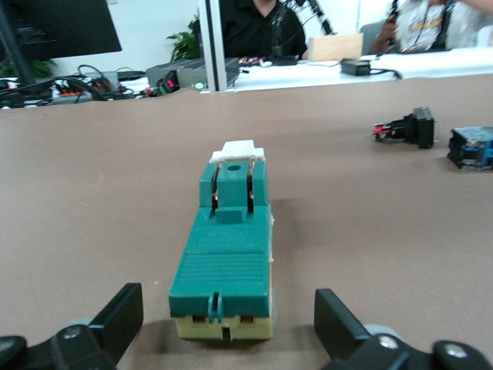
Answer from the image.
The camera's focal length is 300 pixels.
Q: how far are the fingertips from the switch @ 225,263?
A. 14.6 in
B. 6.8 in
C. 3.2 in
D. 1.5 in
D
